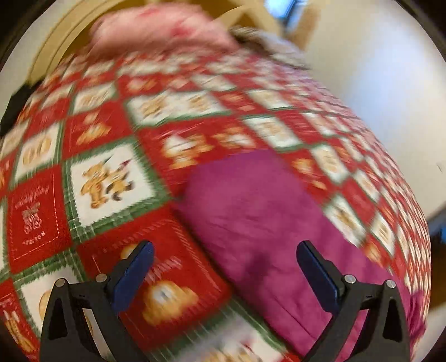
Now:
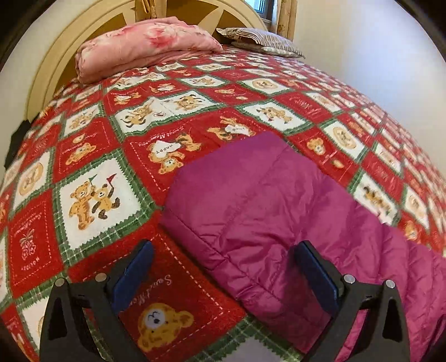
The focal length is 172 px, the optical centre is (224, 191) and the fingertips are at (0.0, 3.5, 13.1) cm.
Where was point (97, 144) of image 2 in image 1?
[111, 128]
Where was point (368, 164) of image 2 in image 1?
[347, 189]
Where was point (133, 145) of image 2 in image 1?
[147, 136]
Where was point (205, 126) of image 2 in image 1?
[213, 131]
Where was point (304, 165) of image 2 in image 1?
[291, 184]
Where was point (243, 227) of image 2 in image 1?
[243, 227]
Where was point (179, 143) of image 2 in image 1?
[190, 143]
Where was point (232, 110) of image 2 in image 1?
[238, 119]
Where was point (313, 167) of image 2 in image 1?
[299, 185]
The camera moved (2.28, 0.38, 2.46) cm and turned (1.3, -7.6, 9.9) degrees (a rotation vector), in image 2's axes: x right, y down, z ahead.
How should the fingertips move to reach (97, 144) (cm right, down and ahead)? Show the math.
In image 1: (111, 128)
Lens distortion: too large to triangulate
Estimated depth ≈ 14.6 cm
Right of the camera ≈ -14.0 cm
Down from the camera ≈ -5.2 cm
Offset = (right, down, depth) - fingertips = (-14.0, -5.2, 14.6) - (0.0, 3.5, 13.1) = (-14.0, -8.7, 1.5) cm
If I closed now, would that point be between the fingertips? no
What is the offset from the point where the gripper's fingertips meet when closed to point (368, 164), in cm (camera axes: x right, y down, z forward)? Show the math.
In image 1: (347, 189)
Lens distortion: too large to triangulate
Estimated depth ≈ 20.1 cm
Right of the camera ≈ 23.1 cm
Down from the camera ≈ -4.3 cm
Offset = (right, down, depth) - fingertips = (23.1, -4.3, 20.1) - (0.0, 3.5, 13.1) = (23.1, -7.8, 7.0) cm
If I closed now, would that point be between the fingertips? no
